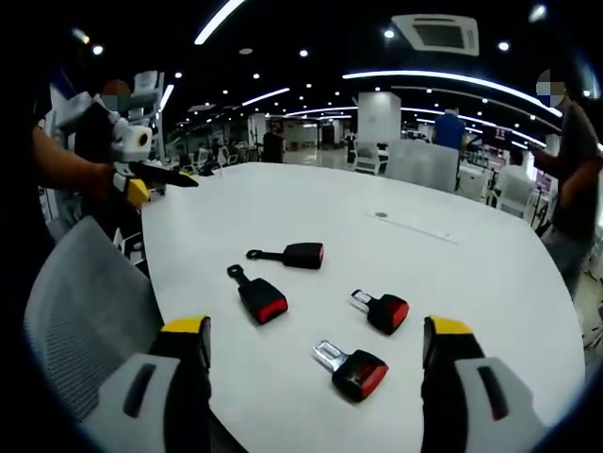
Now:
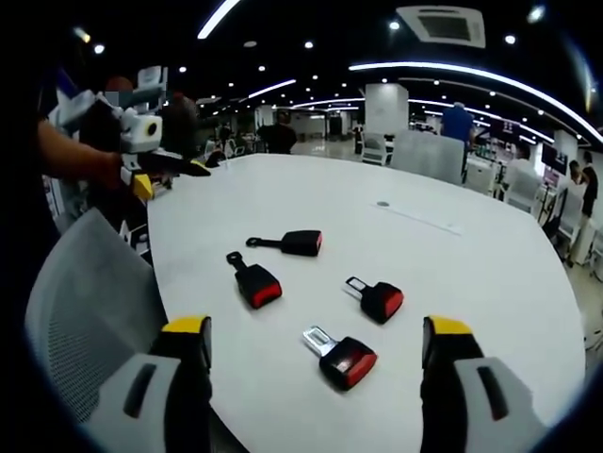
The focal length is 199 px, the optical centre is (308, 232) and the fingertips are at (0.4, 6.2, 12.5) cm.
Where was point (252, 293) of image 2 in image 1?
[258, 307]
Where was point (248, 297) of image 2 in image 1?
[253, 312]
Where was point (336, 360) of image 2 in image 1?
[350, 374]
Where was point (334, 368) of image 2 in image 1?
[348, 381]
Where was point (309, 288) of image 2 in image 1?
[314, 301]
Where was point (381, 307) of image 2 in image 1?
[388, 318]
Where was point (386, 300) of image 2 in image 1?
[393, 312]
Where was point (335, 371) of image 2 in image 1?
[350, 384]
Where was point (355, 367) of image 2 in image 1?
[368, 379]
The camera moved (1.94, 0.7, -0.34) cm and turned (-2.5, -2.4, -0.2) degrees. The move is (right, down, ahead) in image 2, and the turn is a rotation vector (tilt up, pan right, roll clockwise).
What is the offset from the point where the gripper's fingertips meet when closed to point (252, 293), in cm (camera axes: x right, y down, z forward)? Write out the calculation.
In image 1: (258, 307)
Lens distortion: small
With the camera's turn undone = (258, 307) rotated by (2.5, 2.4, 0.2) degrees = (267, 296)
Disparity in x = 267 - 252 = 15 px
Pixels from centre = 267 - 308 = -41 px
Depth = (focal length * move right - pixels from centre * move ahead) / disparity = (199 * 1.94 - (-41) * (-0.34)) / 15 = (386.06 - 13.94) / 15 = 372.12 / 15 = 24.8 cm
Right of the camera ~ -7.3 cm
Down from the camera ~ 8.0 cm
From the fingertips = (right, down, depth) - fingertips = (-7.3, 8.0, 24.8) - (0.4, 6.2, 12.5) = (-7.7, 1.8, 12.3) cm
Between the fingers? no
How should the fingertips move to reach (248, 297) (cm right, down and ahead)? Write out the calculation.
In image 1: (253, 312)
Lens distortion: small
With the camera's turn undone = (253, 312) rotated by (2.5, 2.4, 0.2) degrees = (262, 301)
Disparity in x = 262 - 248 = 14 px
Pixels from centre = 262 - 308 = -46 px
Depth = (focal length * move right - pixels from centre * move ahead) / disparity = (199 * 1.94 - (-46) * (-0.34)) / 14 = (386.06 - 15.64) / 14 = 370.42 / 14 = 26.5 cm
Right of the camera ~ -8.6 cm
Down from the camera ~ 9.3 cm
From the fingertips = (right, down, depth) - fingertips = (-8.6, 9.3, 26.5) - (0.4, 6.2, 12.5) = (-9.0, 3.1, 14.0) cm
Between the fingers? no
